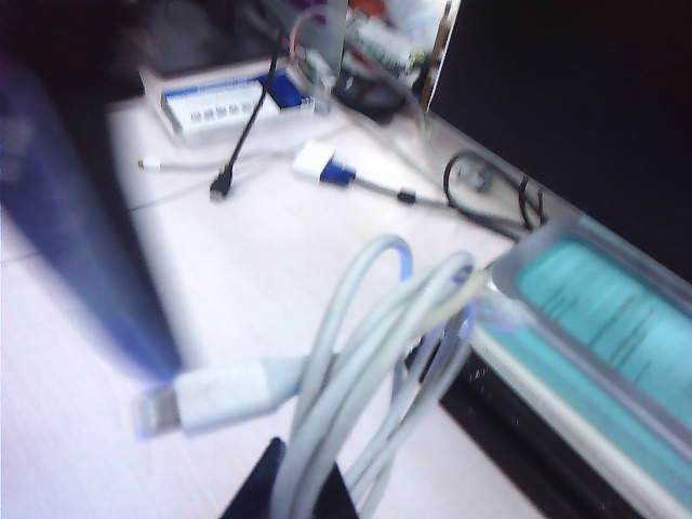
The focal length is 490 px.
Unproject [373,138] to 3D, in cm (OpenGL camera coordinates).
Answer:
(3.1, 17.2, -70.9)

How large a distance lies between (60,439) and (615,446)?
16.75 inches

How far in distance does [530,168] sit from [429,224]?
22.6 centimetres

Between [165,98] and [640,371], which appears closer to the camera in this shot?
[640,371]

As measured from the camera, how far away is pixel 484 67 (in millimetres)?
374

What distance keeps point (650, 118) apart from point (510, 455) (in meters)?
0.274

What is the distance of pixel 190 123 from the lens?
63.8 centimetres

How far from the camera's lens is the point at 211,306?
48.7cm

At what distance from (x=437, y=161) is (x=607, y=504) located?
45.7 cm

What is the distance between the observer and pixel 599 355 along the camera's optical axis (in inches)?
15.31

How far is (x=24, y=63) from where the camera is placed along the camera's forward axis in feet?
0.272

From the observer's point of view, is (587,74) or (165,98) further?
(165,98)

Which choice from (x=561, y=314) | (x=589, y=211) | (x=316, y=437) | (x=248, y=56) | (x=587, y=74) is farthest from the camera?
(x=248, y=56)

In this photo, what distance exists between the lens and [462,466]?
1.366 ft

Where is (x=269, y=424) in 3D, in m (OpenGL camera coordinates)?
(-0.070, -0.141, -0.418)

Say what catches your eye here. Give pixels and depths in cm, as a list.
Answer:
- counter [217, 281]: 50.8 cm
- free plug [211, 403]: 8.3 cm

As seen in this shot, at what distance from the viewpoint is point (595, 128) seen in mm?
333

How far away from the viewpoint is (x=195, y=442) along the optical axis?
0.400 metres
